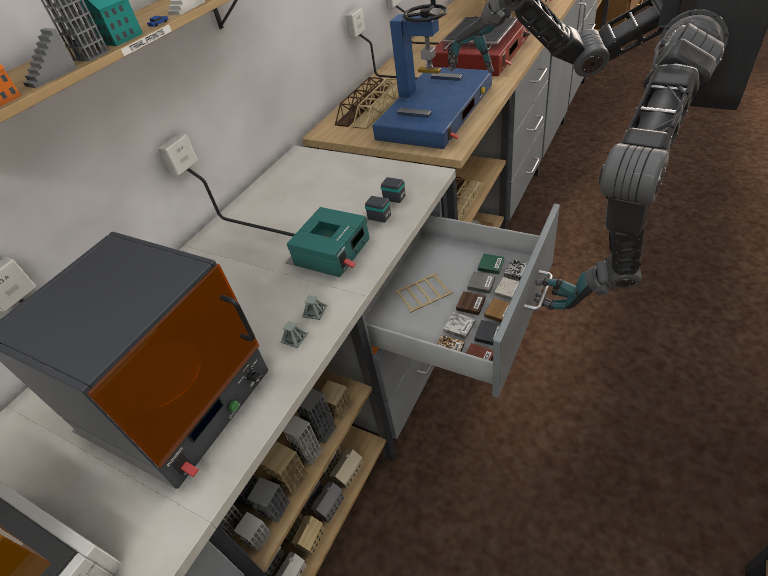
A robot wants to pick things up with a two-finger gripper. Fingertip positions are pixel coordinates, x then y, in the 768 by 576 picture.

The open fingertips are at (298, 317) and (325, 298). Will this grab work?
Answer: Yes

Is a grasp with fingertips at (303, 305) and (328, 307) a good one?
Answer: Yes

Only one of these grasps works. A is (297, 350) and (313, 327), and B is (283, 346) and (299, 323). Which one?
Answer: B

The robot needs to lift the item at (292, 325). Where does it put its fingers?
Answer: [[283, 346], [301, 323]]

